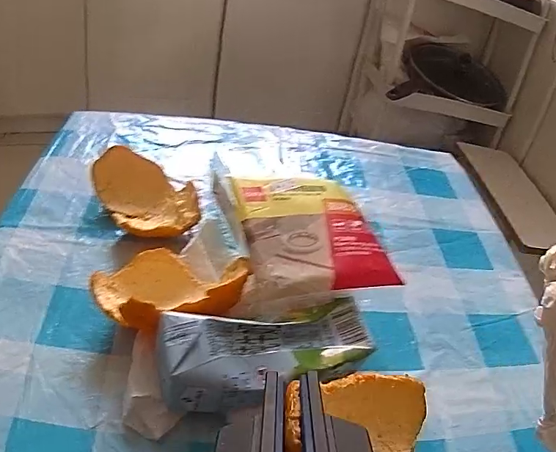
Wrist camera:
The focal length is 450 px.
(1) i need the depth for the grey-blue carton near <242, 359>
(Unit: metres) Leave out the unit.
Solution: 0.239
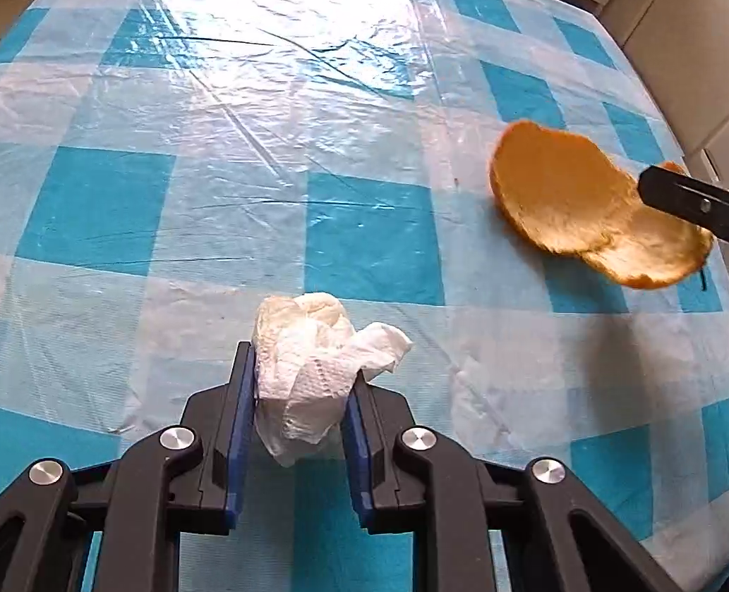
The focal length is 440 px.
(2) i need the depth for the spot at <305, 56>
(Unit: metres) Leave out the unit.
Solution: 0.200
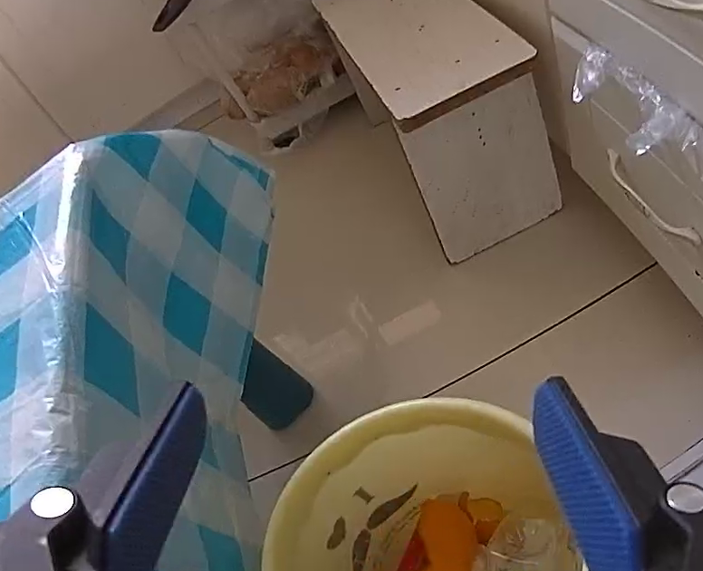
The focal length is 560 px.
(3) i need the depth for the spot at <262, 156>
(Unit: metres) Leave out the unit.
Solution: 0.985
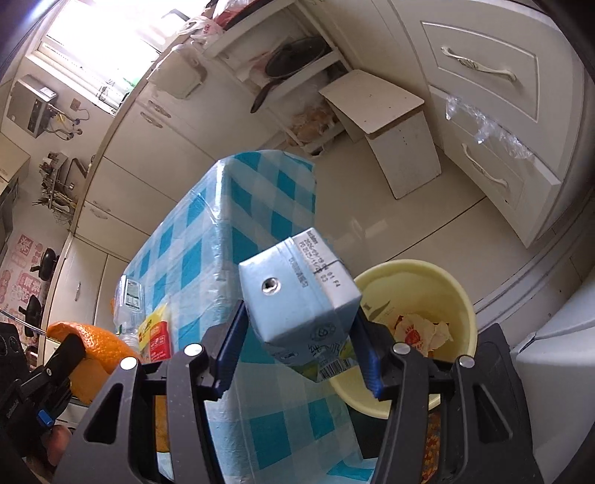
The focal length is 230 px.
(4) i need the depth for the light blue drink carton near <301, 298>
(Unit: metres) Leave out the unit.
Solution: 0.087
